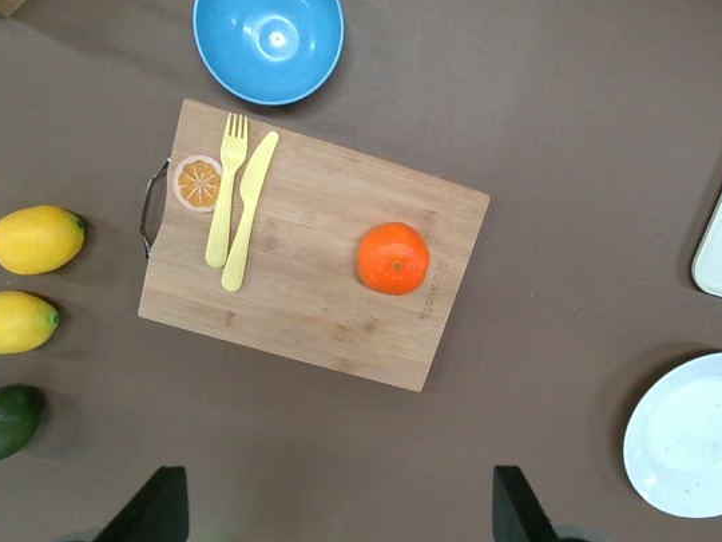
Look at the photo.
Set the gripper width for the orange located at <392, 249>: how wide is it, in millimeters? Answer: 70 millimeters.
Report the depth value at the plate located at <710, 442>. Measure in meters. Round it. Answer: 0.65 meters.
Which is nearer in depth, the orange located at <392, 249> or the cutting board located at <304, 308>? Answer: The orange.
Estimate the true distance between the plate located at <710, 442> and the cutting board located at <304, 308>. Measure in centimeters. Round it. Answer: 54 centimeters.
